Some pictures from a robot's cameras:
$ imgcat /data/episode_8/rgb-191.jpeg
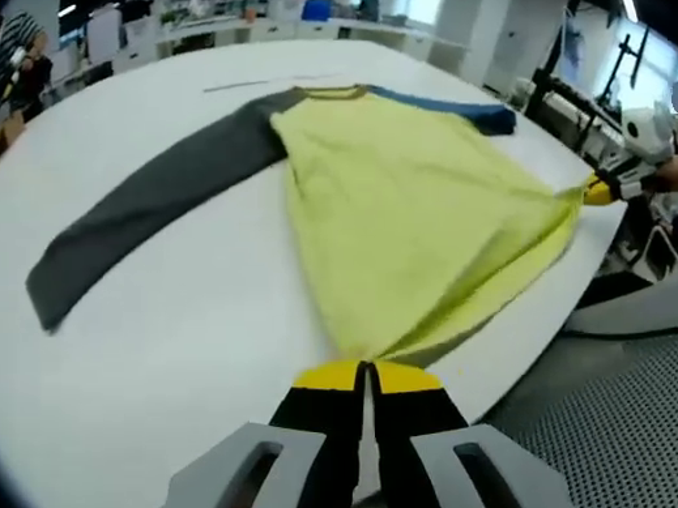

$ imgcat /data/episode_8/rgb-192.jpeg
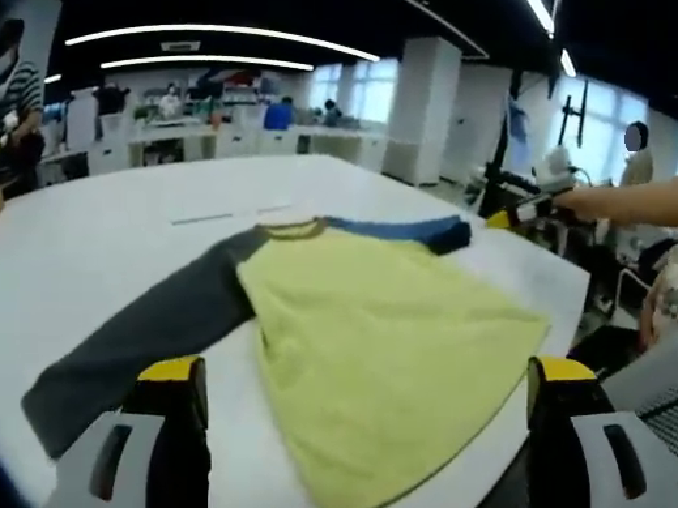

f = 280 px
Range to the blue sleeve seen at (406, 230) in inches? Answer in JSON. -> {"value_in": 20.6}
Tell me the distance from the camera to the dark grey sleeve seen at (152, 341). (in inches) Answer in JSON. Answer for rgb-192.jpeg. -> {"value_in": 8.9}
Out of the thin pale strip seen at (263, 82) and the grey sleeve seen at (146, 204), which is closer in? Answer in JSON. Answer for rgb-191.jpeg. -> {"value": "grey sleeve"}
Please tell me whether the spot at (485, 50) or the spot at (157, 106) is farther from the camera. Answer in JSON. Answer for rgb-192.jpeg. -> {"value": "spot at (157, 106)"}
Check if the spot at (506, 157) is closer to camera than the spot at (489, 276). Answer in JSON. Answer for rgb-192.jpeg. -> {"value": false}
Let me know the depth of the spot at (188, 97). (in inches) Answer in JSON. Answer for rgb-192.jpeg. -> {"value_in": 169.7}
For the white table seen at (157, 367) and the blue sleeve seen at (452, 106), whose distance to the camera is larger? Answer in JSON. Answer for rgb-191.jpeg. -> {"value": "blue sleeve"}
